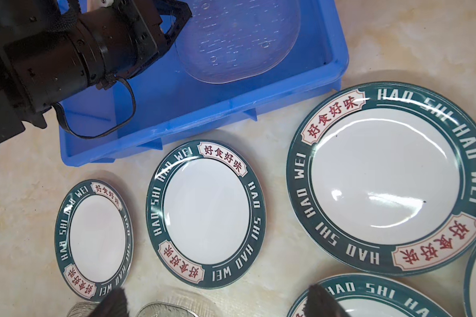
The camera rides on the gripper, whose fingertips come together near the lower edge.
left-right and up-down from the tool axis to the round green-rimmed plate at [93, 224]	20.6 cm to the left / 22.6 cm down
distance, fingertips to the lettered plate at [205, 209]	28.2 cm
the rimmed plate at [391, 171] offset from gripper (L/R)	18.3 cm to the right
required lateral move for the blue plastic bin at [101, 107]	left
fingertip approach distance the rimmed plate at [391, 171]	17.3 cm
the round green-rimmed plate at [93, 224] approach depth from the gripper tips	29.4 cm
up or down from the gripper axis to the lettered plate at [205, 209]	down
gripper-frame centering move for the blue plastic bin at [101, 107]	18.5 cm to the left / 5.5 cm down
